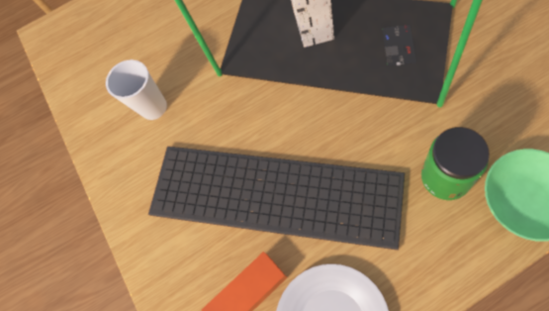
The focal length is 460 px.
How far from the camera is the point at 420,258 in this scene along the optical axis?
2.370 ft

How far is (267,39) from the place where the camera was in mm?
909

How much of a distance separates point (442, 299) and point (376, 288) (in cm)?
10.5

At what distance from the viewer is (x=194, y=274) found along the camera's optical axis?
0.779 m

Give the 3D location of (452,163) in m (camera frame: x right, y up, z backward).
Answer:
(0.256, -0.012, -0.641)

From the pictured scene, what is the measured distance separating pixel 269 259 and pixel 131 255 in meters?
0.253

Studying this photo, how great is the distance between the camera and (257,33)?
0.918 meters

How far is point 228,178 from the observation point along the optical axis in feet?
2.657

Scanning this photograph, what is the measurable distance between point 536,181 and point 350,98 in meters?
0.346

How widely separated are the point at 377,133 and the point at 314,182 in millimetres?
148

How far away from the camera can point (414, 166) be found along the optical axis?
77.5cm

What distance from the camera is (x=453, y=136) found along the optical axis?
25.76 inches

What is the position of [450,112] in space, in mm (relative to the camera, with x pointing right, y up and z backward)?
(316, 77, -798)

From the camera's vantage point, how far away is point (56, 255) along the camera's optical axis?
5.423ft

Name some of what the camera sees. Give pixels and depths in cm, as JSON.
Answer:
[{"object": "bowl", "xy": [535, 195], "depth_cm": 71.9}, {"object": "jar", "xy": [454, 162], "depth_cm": 64.0}, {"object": "block", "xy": [243, 294], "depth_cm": 71.8}, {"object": "keyboard", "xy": [281, 196], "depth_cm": 78.2}]
